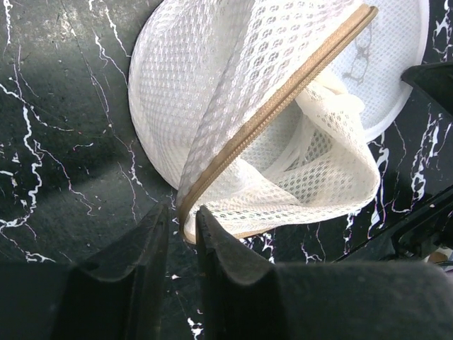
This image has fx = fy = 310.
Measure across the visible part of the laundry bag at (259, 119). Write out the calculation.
Actual span ≈ 14.6 cm
Opposite edges: (133, 122), (359, 117)
Apparent span = sqrt((359 - 133)^2 + (122 - 117)^2) = 226 px
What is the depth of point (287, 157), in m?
0.259
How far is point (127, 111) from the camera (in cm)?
20.5
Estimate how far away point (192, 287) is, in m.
0.275
